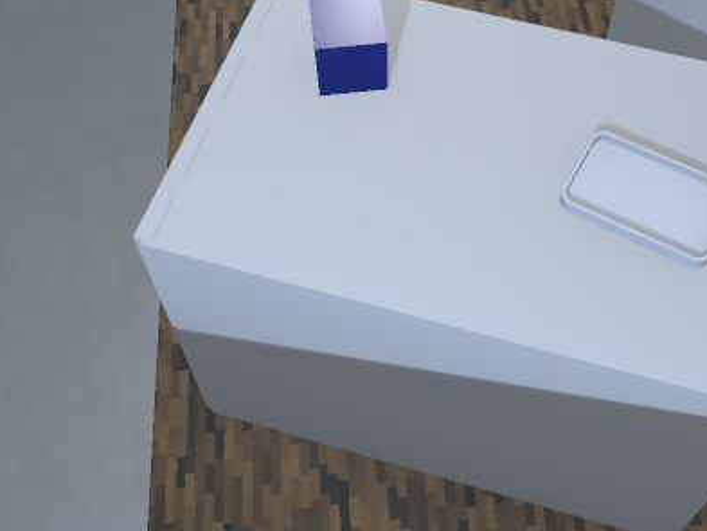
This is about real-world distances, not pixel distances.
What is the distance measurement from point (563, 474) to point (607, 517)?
0.095 metres

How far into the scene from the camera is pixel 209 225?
70.2 cm

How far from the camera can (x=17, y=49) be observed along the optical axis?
2.034m

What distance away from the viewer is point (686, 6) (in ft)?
2.757

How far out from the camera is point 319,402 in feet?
2.826

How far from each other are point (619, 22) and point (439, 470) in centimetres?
47.1

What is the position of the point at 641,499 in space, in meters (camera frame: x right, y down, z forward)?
(0.243, 0.197, 0.823)

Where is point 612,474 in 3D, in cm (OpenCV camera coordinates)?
(21.1, 17.0, 79.5)

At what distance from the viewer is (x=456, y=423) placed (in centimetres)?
80.6

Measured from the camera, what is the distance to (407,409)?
812 mm

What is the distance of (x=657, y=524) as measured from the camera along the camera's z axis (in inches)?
34.01

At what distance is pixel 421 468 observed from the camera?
931 millimetres

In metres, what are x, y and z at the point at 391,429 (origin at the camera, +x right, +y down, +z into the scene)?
(0.034, 0.143, 0.864)

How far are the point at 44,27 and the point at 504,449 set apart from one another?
160.2cm

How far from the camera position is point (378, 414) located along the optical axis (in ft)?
2.766

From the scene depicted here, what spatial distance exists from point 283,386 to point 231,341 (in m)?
0.078
